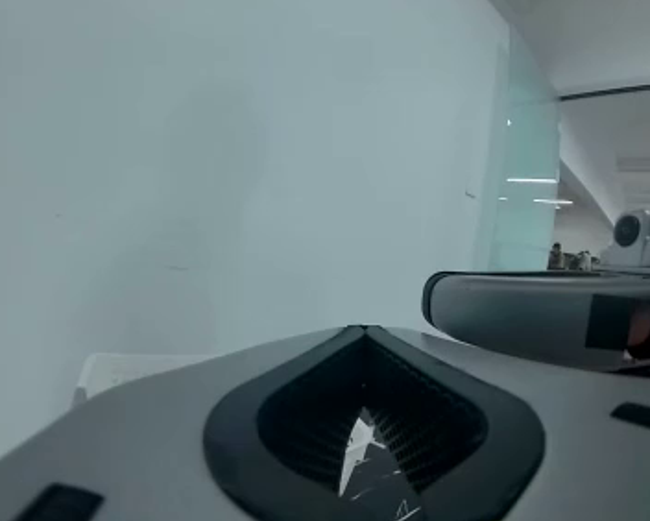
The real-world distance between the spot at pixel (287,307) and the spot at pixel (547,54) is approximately 247.5 centimeters.
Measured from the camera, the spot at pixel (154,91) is 51.4 centimeters away.
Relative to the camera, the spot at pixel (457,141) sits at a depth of 100.1 centimeters.
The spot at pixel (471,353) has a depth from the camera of 8.6 centimeters.
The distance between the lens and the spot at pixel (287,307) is 80.4 centimeters.
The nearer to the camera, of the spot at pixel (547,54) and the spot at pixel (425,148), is the spot at pixel (425,148).
